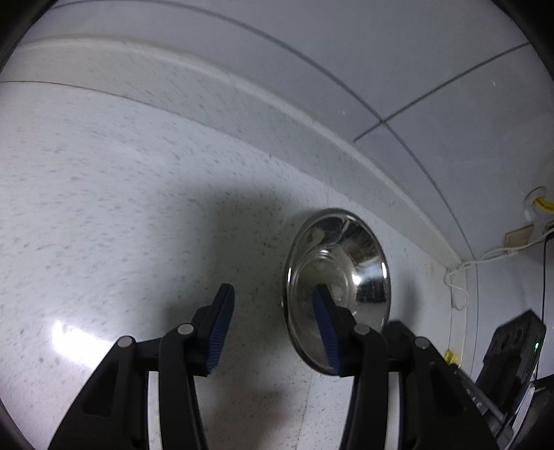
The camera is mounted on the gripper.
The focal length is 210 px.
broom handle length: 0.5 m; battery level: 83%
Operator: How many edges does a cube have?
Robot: 12 edges
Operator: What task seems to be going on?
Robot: The gripper seems to be reaching for a small shiny metal dish.
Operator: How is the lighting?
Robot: Dim, with a bright glare spot
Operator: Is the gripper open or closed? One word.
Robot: Open
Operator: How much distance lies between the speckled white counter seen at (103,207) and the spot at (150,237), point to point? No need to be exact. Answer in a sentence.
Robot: From the speckled white counter seen at (103,207) to the spot at (150,237) it is 4 centimetres.
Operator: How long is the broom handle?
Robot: 0.5 m
